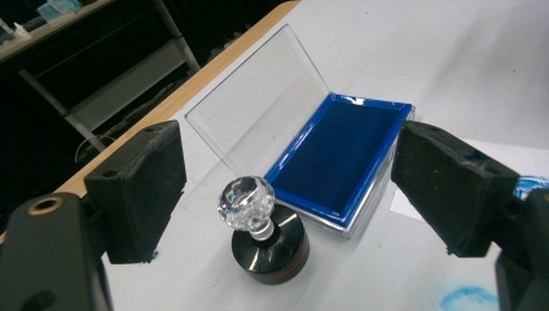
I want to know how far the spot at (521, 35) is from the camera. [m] 0.289 m from the camera.
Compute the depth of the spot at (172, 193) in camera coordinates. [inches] Looks like 3.7 in.
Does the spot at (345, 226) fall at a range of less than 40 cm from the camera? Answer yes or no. Yes.
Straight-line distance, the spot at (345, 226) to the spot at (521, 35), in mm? Just about 287 mm.
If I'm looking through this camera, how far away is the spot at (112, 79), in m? About 1.511 m.
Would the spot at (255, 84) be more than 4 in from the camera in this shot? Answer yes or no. Yes.
